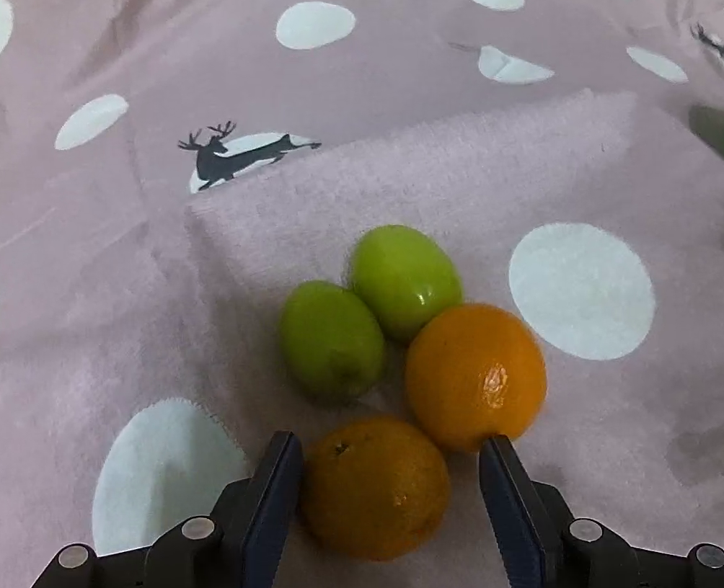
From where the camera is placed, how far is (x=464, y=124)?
0.204 m

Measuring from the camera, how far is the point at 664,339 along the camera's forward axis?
0.519ft

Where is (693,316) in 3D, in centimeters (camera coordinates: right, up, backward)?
(14.9, -0.7, -16.0)

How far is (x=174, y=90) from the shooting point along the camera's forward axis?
0.991 feet

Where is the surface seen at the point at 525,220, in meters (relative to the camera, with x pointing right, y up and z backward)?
(0.076, 0.036, -0.198)

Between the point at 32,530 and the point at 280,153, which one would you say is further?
the point at 280,153

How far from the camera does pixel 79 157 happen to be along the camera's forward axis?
262 mm

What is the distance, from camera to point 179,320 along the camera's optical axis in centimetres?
14.8

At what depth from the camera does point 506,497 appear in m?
0.087

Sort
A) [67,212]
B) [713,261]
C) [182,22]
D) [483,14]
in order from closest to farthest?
1. [713,261]
2. [67,212]
3. [182,22]
4. [483,14]

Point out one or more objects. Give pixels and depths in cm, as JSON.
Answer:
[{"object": "larger orange", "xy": [474, 375], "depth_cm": 12.1}, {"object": "pink polka-dot cloth", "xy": [34, 212], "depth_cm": 22.9}]

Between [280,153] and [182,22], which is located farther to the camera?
[182,22]

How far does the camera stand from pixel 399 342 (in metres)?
0.157

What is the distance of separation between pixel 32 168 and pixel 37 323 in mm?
168

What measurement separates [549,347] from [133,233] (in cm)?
20.3

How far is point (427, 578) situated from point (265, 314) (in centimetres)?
10.8

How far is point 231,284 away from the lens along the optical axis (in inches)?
6.40

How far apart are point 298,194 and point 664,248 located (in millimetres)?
174
